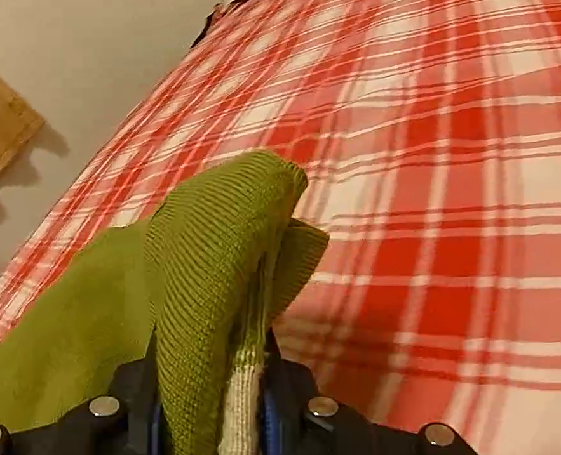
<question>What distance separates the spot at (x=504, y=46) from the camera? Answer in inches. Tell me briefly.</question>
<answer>I'd say 12.9 in.</answer>
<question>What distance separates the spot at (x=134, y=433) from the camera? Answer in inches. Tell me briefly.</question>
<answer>I'd say 2.8 in.</answer>
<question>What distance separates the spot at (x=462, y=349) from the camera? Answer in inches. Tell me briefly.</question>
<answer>I'd say 7.5 in.</answer>
